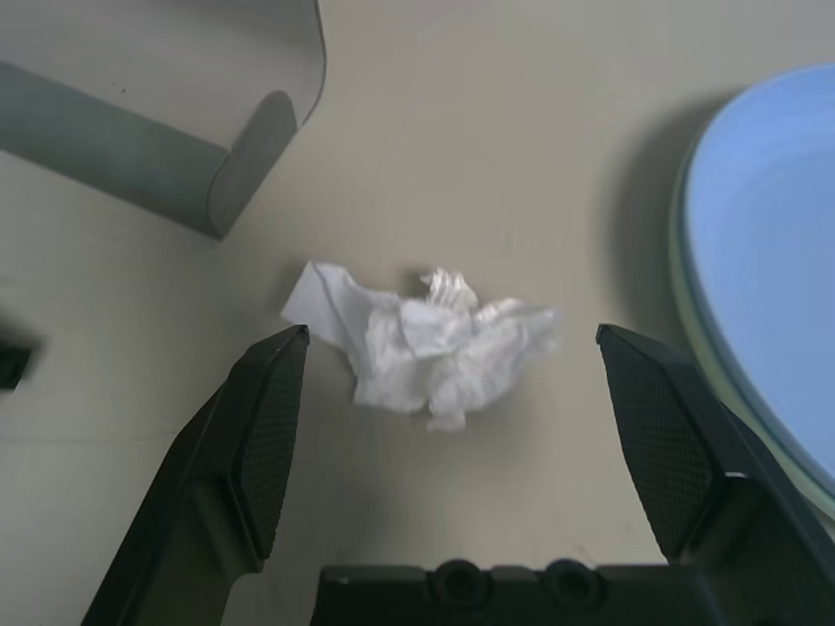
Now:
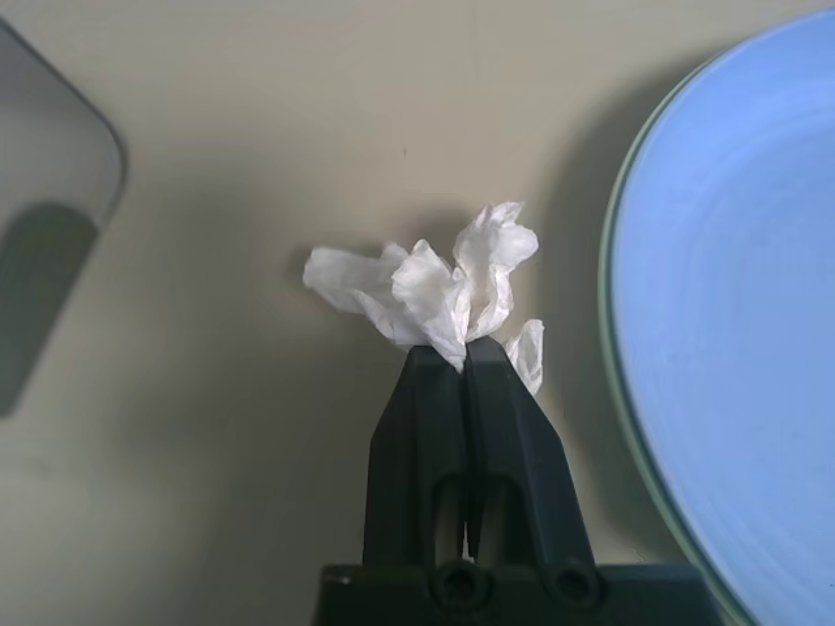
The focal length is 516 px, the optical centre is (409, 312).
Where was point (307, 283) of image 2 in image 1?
moved
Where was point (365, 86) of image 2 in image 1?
[504, 72]
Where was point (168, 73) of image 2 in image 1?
[357, 35]
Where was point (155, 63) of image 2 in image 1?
[348, 27]
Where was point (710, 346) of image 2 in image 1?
[746, 285]
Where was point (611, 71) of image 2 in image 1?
[689, 95]
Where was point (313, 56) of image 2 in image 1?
[467, 44]
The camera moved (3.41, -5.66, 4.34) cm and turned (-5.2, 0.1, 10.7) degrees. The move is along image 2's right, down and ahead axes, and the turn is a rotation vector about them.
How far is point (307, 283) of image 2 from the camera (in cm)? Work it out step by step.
In image 1: it moved, so can't triangulate
Depth by eye ≈ 14.6 cm
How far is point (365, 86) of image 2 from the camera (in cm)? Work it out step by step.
In image 1: (504, 72)
Lens distortion: small
Corrected for the turn = (504, 72) rotated by (5.2, -0.1, -10.7) degrees = (455, -2)
Shift in x = 455 − 365 = 90 px
Pixels from centre = 455 − 409 = 46 px
Depth = (focal length × move right − pixels from centre × move ahead) / shift = (516 × 3.41 − 46 × 4.34) / 90 = (1759.56 − 199.64) / 90 = 1559.92 / 90 = 17.3 cm
